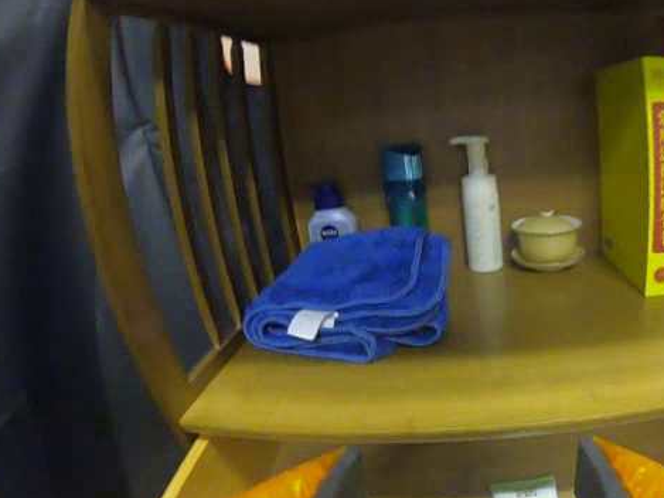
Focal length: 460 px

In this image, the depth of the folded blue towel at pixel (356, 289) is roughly 41.0 centimetres.
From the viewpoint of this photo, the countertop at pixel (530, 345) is 35.2 centimetres away.
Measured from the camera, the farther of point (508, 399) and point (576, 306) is point (576, 306).
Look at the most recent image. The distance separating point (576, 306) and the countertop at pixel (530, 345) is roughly 9.4 centimetres.
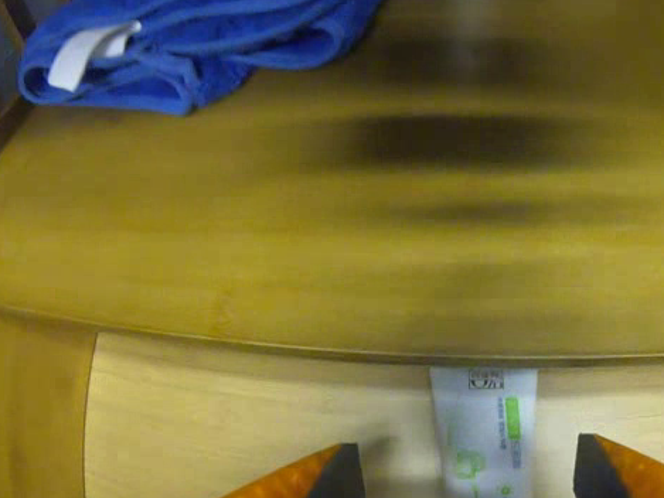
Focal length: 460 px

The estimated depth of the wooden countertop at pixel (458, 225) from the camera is 12.8 centimetres.
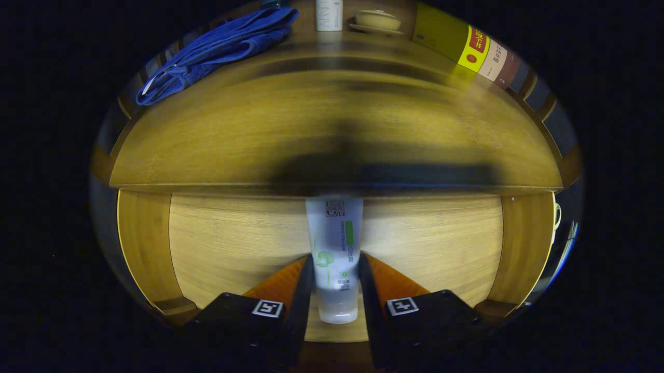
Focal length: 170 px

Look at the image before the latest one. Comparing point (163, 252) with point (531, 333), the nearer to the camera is point (531, 333).
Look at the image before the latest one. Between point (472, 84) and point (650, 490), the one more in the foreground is point (650, 490).
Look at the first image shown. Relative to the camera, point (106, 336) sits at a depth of 100.2 centimetres.
